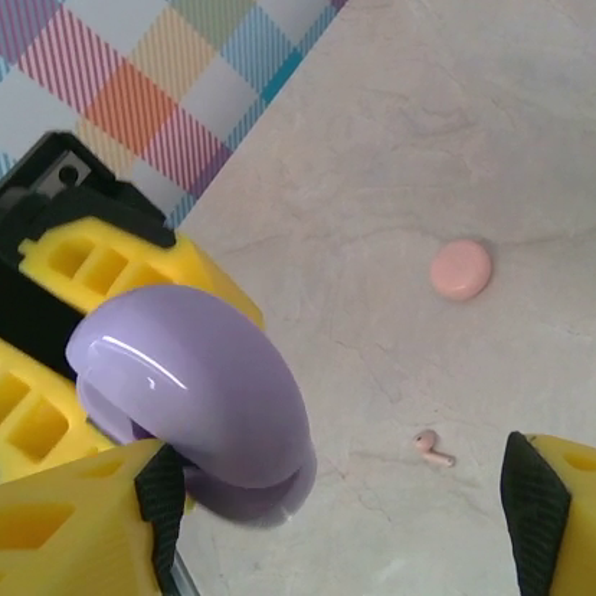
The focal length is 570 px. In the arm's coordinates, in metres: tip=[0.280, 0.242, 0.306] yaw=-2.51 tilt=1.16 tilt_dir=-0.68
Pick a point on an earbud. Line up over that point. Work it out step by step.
Earbud: pixel (426, 447)
Spot straight below the gripper: right of the picture
Error right in the picture ~ -0.109 m
Error up in the picture ~ 0.096 m
Picture right, in the arm's axes = (cos(yaw), sin(yaw)) = (cos(-2.51), sin(-2.51)) = (-0.807, -0.590)
Picture up, in the arm's axes = (-sin(yaw), cos(yaw)) = (0.590, -0.807)
Move = error right * picture right + error up * picture up = -0.109 * (-0.807, -0.590) + 0.096 * (0.590, -0.807) = (0.145, -0.013) m
Target = tip + move = (0.280, 0.242) + (0.145, -0.013) = (0.425, 0.229) m
Distance to move = sqrt(0.145**2 + (-0.013)**2) = 0.146 m
Lined up before moving (within 0.02 m)? 0.146 >= 0.02, so no
